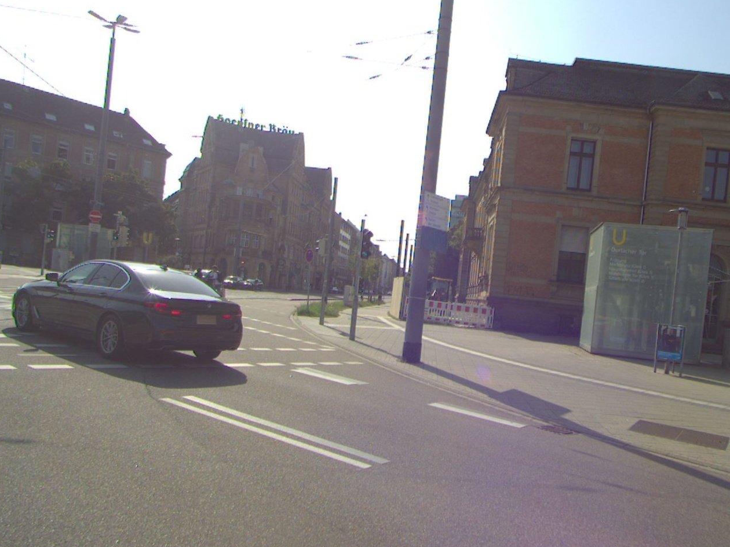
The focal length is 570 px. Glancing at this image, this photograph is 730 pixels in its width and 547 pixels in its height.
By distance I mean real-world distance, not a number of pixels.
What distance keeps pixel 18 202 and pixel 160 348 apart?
64.8m

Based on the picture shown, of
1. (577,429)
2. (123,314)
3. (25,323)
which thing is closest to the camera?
(577,429)

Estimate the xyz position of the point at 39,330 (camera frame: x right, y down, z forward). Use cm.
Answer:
(-559, 97, 1055)

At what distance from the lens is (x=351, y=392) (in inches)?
344

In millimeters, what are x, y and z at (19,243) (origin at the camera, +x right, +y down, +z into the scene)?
(-38320, -3074, 69005)

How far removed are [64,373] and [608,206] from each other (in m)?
24.6

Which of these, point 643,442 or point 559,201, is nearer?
point 643,442

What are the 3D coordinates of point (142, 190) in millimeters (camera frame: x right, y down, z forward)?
(-24730, -8904, 68273)

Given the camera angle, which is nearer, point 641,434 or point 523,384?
point 641,434

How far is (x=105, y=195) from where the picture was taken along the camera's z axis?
2522 inches

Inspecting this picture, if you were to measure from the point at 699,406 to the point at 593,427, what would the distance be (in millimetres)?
3520

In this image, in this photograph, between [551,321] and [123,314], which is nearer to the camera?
[123,314]

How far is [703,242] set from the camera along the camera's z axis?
678 inches

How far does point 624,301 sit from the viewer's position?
17720mm

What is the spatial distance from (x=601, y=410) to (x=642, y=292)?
1004 centimetres

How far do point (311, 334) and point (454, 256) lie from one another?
175 feet

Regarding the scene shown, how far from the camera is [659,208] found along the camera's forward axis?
1001 inches

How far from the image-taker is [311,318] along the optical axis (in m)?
25.2

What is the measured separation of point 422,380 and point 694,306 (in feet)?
37.4

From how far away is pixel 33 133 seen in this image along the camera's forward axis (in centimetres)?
6960

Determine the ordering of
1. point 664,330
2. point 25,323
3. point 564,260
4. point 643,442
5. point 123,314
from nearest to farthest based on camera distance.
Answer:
1. point 643,442
2. point 123,314
3. point 25,323
4. point 664,330
5. point 564,260

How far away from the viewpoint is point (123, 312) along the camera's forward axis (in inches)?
340

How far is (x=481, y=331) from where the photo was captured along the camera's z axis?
82.0 ft
